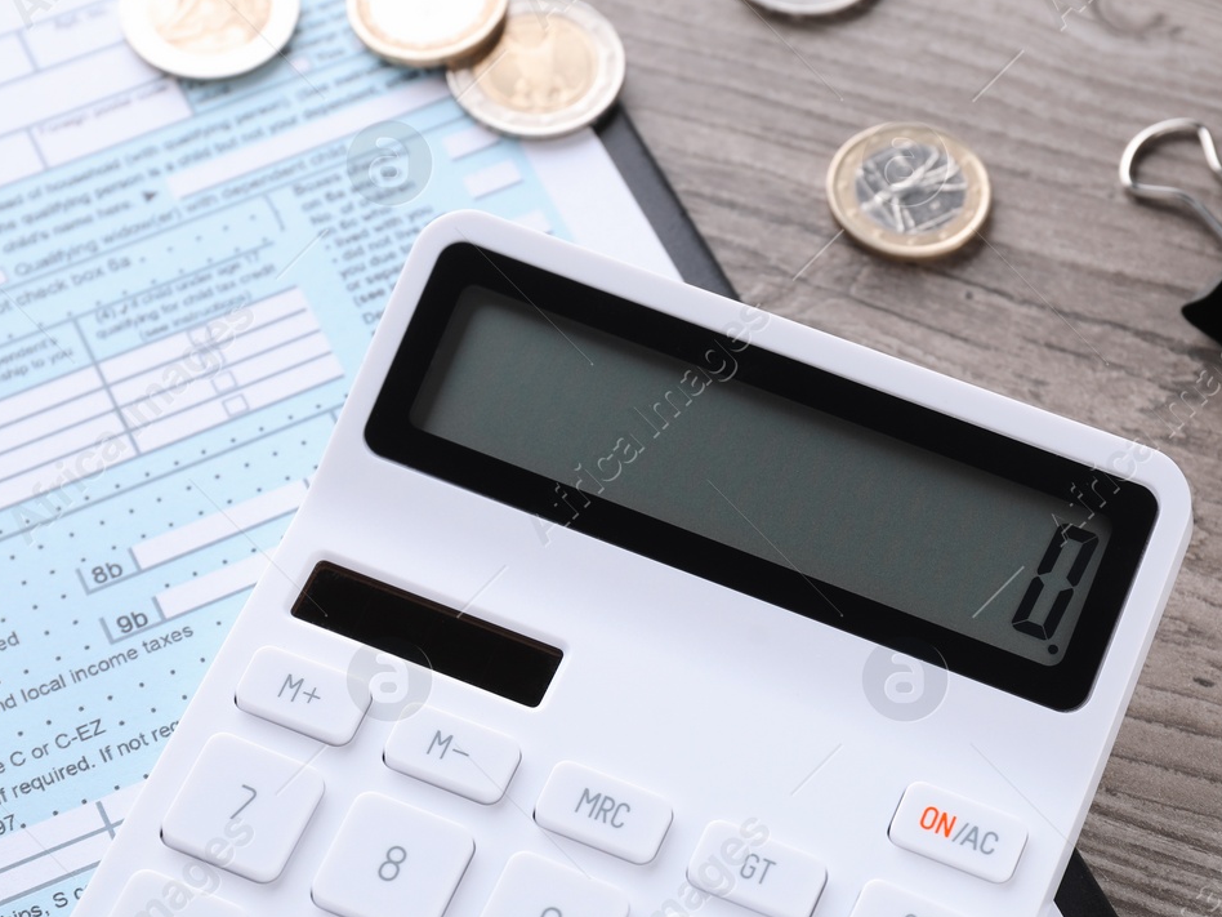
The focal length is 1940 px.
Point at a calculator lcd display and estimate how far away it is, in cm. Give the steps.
Location: (772, 480)
Endpoints: (401, 356), (1119, 597)
Span in the image = sqrt((1119 - 401)^2 + (597 - 356)^2) = 757 px
True span ≈ 9.2 cm
Depth = focal length * true span / span in the image = 1940 * 9.2 / 757 = 23.6 cm
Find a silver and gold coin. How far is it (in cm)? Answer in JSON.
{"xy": [210, 7], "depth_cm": 29.3}
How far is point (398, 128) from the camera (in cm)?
28.7
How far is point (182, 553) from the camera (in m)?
0.265
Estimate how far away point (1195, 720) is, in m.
0.256
